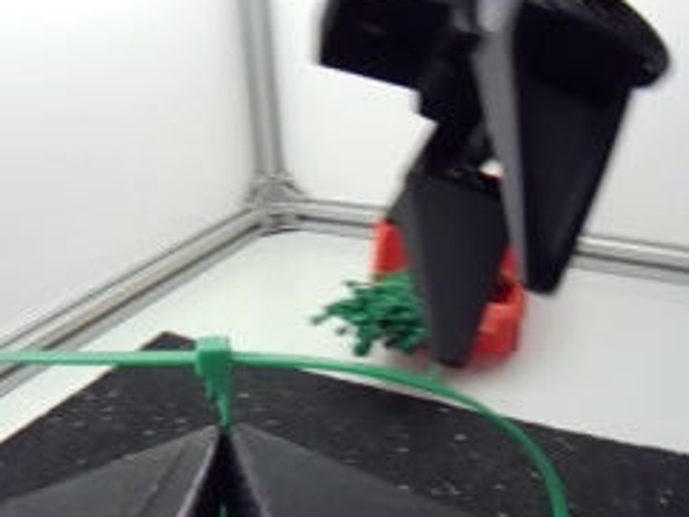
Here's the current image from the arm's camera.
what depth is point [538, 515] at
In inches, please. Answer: 15.8
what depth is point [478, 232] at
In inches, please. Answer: 9.1
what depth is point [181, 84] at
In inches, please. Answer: 32.2
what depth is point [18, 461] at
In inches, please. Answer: 17.9
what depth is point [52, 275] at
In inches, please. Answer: 26.3
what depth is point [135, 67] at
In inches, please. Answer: 29.0
